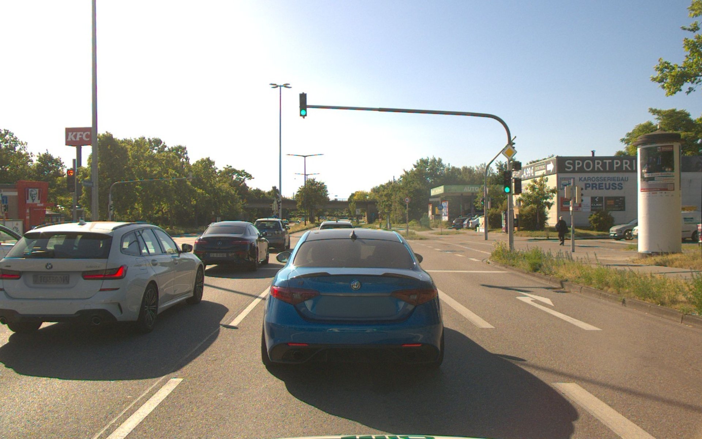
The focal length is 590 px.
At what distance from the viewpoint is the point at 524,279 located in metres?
16.2

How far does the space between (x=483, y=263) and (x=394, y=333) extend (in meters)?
16.9

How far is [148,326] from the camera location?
7699 mm

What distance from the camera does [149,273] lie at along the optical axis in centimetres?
797

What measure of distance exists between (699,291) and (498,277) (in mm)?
7746

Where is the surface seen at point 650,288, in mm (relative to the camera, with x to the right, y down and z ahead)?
(5375, 1253, 10794)

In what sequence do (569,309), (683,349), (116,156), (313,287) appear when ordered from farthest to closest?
(116,156)
(569,309)
(683,349)
(313,287)

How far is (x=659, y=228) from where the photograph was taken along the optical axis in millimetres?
20147

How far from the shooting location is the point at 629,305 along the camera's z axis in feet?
37.6

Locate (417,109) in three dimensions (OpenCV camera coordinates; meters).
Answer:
(2.31, -3.85, 22.43)

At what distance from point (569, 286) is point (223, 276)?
9044 millimetres

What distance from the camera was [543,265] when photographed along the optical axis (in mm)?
17130

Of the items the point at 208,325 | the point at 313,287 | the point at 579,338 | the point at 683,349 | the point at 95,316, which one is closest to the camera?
the point at 313,287

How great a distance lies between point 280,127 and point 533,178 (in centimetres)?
2481

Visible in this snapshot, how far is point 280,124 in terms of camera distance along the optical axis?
59.0 metres

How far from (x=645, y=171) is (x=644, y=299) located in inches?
425

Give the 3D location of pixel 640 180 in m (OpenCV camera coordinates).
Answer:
(9.93, -1.17, 20.70)

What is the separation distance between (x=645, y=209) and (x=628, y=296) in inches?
403

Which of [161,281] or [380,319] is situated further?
[161,281]

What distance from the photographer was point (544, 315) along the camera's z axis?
998cm

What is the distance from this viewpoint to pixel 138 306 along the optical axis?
24.6 feet

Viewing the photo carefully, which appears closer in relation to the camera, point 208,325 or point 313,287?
point 313,287

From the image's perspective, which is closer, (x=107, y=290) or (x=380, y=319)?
(x=380, y=319)
